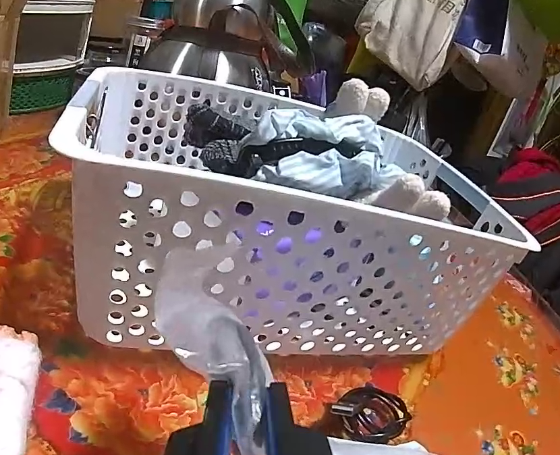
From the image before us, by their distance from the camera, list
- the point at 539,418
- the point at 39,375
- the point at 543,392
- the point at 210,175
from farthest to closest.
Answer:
1. the point at 543,392
2. the point at 539,418
3. the point at 39,375
4. the point at 210,175

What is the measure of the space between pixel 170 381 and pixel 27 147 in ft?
1.132

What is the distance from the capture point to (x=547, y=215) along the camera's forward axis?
789mm

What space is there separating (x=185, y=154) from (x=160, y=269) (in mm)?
198

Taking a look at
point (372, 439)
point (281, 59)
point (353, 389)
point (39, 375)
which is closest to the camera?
point (39, 375)

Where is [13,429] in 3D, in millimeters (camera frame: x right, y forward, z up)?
(-111, 132, -82)

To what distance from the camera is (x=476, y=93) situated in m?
1.062

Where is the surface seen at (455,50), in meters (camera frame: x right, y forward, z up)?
(0.405, 0.834, 0.417)

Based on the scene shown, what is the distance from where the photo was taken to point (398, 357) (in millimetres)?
299

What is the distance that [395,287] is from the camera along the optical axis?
225mm

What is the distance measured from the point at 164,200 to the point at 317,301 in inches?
3.90

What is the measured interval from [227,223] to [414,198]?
0.370 ft

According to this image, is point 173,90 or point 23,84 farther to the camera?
point 23,84

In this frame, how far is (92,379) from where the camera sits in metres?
0.196

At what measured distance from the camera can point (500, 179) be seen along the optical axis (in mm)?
890

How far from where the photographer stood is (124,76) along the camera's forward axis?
0.985 ft

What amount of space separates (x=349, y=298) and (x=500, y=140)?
233.1 centimetres

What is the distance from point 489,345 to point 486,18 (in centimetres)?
73.8

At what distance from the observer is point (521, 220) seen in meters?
0.820

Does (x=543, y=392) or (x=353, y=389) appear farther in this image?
(x=543, y=392)

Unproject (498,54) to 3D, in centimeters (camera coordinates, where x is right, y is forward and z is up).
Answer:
(46.5, 74.3, 38.2)

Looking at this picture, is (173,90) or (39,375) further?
(173,90)

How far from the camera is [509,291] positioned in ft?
1.617
